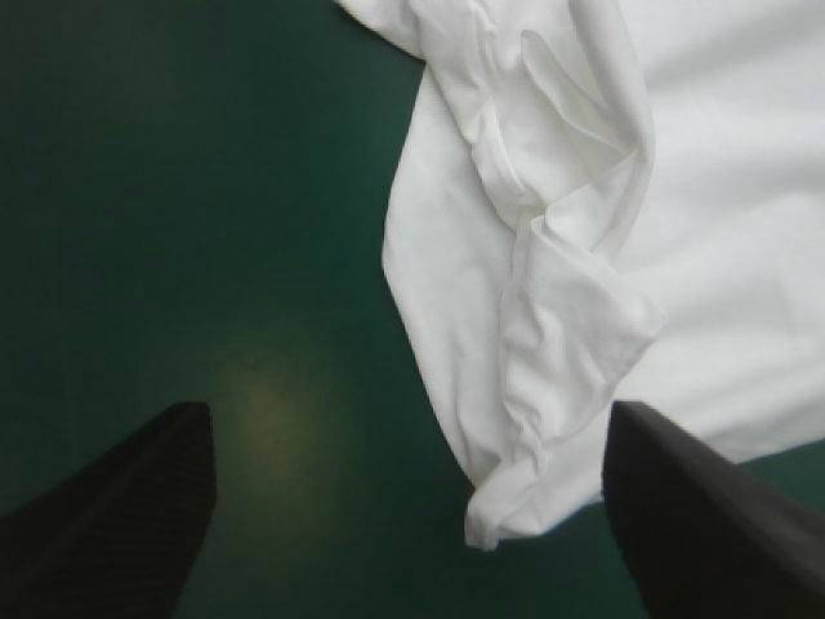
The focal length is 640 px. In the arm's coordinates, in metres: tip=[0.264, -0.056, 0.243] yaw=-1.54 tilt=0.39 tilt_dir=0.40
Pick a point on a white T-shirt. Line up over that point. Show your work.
White T-shirt: at (606, 218)
Going straight down, the gripper lands at: (466, 346)
Gap right in the image ≈ 0.062 m
Gap up in the image ≈ 0.054 m
Image right, in the arm's axes = (cos(yaw), sin(yaw)) = (cos(-1.54), sin(-1.54)) = (0.031, -1.000)
Image up, in the arm's axes = (-sin(yaw), cos(yaw)) = (1.000, 0.031)
Move = gap right * image right + gap up * image up = 0.062 * (0.031, -1.000) + 0.054 * (1.000, 0.031) = (0.056, -0.060) m
Goal = tip + move = (0.264, -0.056) + (0.056, -0.060) = (0.320, -0.116) m
Length of the move = sqrt(0.056^2 + (-0.060)^2) = 0.082 m
Lined up before the move (within 0.02 m)? 0.082 >= 0.02, so no
